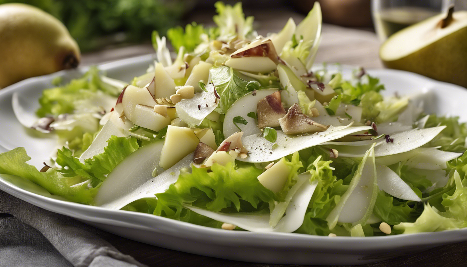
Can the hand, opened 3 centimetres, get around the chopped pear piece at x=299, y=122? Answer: Yes
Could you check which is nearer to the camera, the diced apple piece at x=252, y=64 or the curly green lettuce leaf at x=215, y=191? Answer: The curly green lettuce leaf sits closer.
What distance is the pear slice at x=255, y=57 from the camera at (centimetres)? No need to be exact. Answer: About 39 centimetres.
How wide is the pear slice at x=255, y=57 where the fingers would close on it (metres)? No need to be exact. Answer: Just about 0.02 metres.
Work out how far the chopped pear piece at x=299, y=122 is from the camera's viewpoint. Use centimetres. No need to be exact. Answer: It's roughly 36 centimetres from the lens.
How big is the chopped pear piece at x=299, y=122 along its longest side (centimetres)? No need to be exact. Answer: Maybe 3 centimetres.
